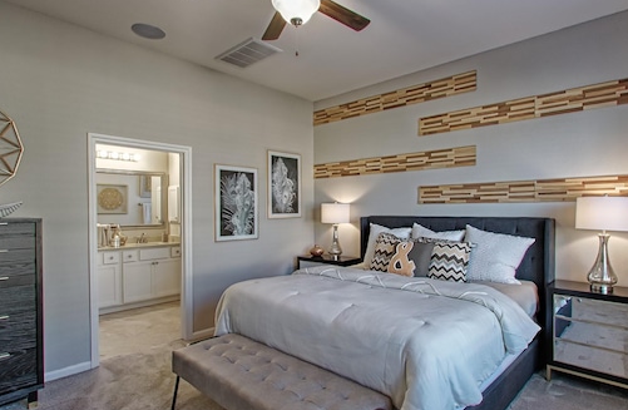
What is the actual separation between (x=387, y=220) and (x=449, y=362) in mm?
2788

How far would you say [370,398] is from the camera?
70.5 inches

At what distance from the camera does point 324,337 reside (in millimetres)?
2160

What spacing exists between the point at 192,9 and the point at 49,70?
1323 mm

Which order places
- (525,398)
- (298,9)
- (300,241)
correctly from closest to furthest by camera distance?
(298,9) → (525,398) → (300,241)

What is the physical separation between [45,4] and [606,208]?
4.56 m

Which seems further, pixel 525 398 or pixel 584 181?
pixel 584 181

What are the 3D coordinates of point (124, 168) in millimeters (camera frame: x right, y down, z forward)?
(-2894, -551, 5886)

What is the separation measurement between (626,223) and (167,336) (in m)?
4.37

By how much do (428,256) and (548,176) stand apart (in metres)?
1.34

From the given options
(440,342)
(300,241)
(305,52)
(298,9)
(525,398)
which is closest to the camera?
(440,342)

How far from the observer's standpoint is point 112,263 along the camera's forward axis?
198 inches

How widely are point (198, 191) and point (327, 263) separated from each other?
1748 mm

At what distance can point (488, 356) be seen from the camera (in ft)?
6.68

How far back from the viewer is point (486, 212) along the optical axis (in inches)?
146

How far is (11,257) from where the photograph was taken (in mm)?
2676

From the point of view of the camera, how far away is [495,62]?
3656mm

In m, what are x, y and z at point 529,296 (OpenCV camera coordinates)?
(1.71, 0.72, 2.85)

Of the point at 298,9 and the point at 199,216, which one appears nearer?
the point at 298,9

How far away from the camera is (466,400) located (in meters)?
1.80

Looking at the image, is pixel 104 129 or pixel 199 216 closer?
pixel 104 129

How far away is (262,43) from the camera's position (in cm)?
358

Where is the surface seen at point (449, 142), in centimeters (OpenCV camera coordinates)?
(148, -68, 402)
